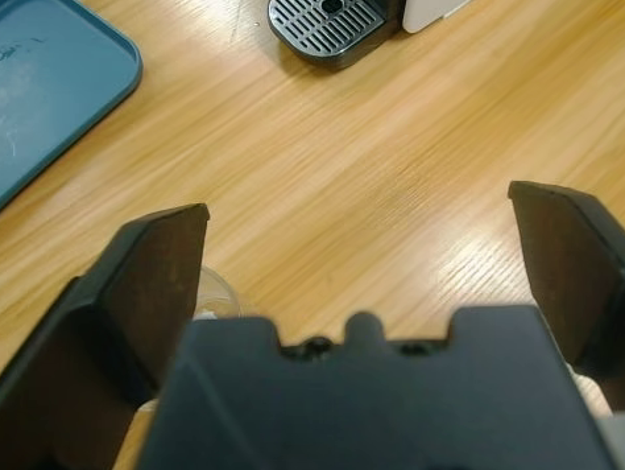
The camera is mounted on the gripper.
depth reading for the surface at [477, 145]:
12.2 inches
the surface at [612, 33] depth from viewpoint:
13.2 inches
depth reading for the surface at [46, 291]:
11.6 inches
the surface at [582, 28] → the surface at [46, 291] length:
19.5 inches
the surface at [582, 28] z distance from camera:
13.3 inches
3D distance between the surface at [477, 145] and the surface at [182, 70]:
10.0 inches
